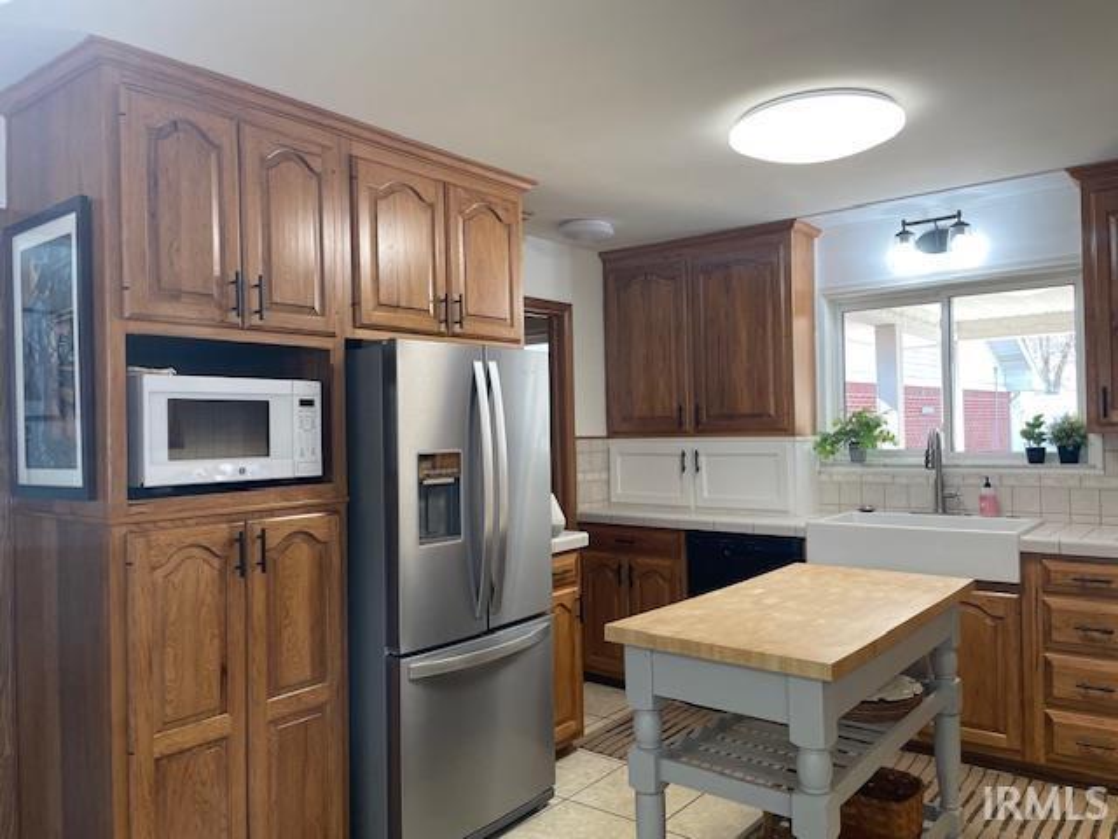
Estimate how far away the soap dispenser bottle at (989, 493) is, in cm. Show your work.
Opposite edges: (988, 476), (988, 516)
Actual size ≈ 18.2 cm
Size in the image = 516 - 476 = 40 px
Focal length ≈ 820 px
Distance from the camera = focal length * actual size / size in the image = 820 * 18.2 / 40 = 373.1 cm
